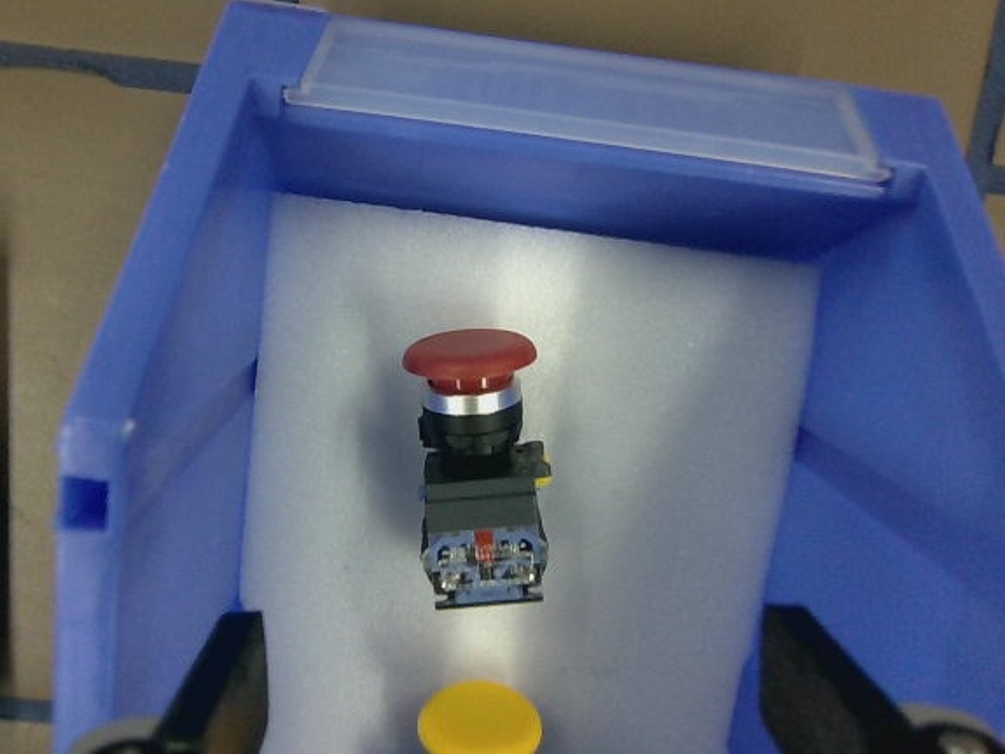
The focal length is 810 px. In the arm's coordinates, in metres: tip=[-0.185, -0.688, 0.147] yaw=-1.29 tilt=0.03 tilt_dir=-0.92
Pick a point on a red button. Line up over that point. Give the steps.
Red button: at (467, 361)
Where the gripper would land: (485, 509)
Offset right in the image ≈ -0.004 m
Offset up in the image ≈ 0.044 m
Image right, in the arm's axes = (cos(yaw), sin(yaw)) = (cos(-1.29), sin(-1.29)) = (0.277, -0.961)
Image up, in the arm's axes = (-sin(yaw), cos(yaw)) = (0.961, 0.277)
Move = offset right * image right + offset up * image up = -0.004 * (0.277, -0.961) + 0.044 * (0.961, 0.277) = (0.041, 0.016) m
New position = tip + move = (-0.185, -0.688) + (0.041, 0.016) = (-0.144, -0.672) m
Distance to move = sqrt(0.041^2 + 0.016^2) = 0.044 m
Lined up to begin with (within 0.02 m)? 0.044 >= 0.02, so no
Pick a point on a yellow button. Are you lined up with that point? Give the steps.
Yellow button: at (474, 718)
Where the gripper would land: (485, 509)
Offset right in the image ≈ -0.004 m
Offset up in the image ≈ -0.074 m
Image right, in the arm's axes = (cos(yaw), sin(yaw)) = (cos(-1.29), sin(-1.29)) = (0.277, -0.961)
Image up, in the arm's axes = (-sin(yaw), cos(yaw)) = (0.961, 0.277)
Move = offset right * image right + offset up * image up = -0.004 * (0.277, -0.961) + (-0.074) * (0.961, 0.277) = (-0.072, -0.017) m
New position = tip + move = (-0.185, -0.688) + (-0.072, -0.017) = (-0.257, -0.705) m
Distance to move = sqrt((-0.072)^2 + (-0.017)^2) = 0.074 m
Lined up (within 0.02 m)? 0.074 >= 0.02, so no
